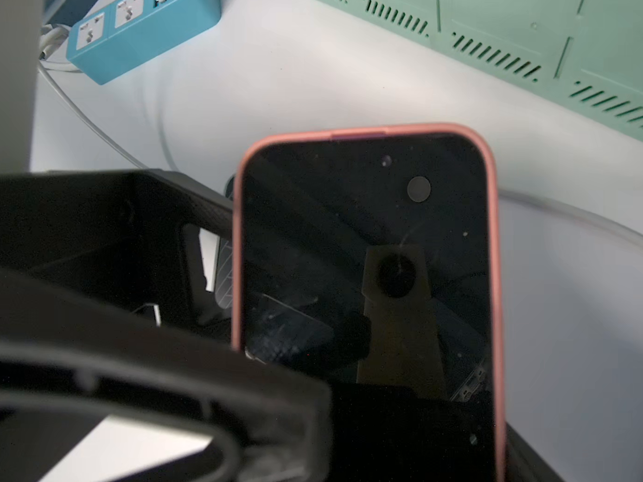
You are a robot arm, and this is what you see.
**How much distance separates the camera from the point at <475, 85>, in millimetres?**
205 mm

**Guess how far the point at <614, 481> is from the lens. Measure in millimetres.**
121 mm

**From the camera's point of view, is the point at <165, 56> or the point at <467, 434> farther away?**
the point at <165, 56>

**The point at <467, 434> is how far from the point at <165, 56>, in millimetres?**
410 mm

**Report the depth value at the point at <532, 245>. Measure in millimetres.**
163 mm

